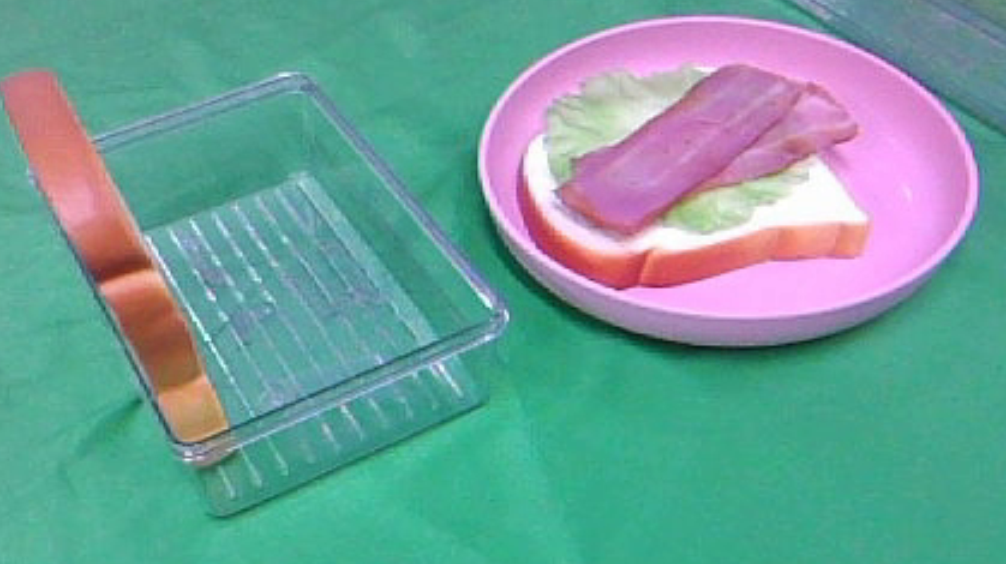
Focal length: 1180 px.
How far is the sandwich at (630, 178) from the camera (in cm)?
51.0
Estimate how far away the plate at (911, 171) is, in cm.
49.4
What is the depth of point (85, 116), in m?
0.619
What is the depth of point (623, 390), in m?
0.474
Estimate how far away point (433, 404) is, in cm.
46.2
